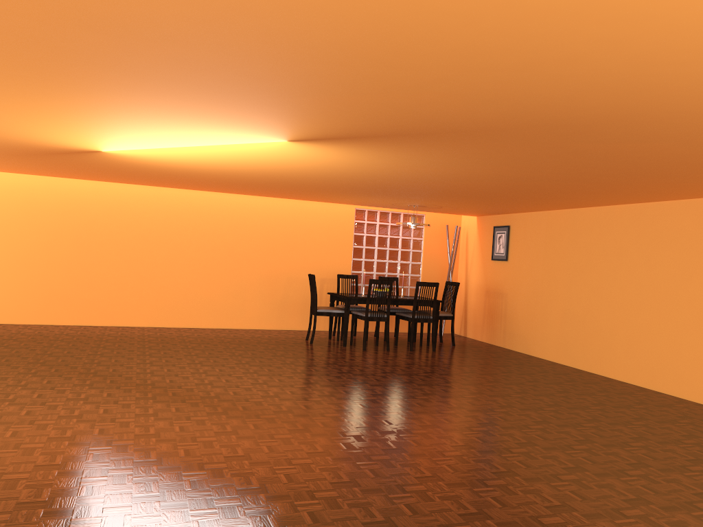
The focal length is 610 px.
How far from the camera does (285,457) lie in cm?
306

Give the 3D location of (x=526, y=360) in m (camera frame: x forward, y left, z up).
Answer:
(6.80, -1.96, -1.09)

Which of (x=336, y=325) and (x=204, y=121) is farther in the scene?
(x=336, y=325)

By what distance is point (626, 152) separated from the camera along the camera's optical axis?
3434 mm

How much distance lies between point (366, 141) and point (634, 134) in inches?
56.6

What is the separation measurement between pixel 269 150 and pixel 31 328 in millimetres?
4357

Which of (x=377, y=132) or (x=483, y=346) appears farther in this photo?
(x=483, y=346)

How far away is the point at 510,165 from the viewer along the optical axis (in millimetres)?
4120

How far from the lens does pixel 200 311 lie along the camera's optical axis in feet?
25.5

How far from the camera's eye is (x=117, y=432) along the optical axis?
10.8 ft

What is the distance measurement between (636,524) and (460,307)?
6.39 meters

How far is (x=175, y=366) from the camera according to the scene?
17.1 ft

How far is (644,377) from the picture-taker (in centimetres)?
560

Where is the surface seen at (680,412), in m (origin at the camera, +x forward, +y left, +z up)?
(4.68, -2.53, -1.14)

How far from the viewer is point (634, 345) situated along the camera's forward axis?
18.8ft

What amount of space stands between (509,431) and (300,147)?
7.33 feet

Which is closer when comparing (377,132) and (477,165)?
(377,132)

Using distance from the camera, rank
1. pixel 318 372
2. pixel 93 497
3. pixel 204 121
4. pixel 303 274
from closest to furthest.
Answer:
pixel 93 497
pixel 204 121
pixel 318 372
pixel 303 274

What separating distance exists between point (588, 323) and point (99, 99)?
520cm

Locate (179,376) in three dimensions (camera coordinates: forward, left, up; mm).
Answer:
(4818, 1361, -894)

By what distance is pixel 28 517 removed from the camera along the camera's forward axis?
7.30ft

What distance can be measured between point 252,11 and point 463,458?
2452 mm

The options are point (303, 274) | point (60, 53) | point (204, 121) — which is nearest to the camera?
point (60, 53)
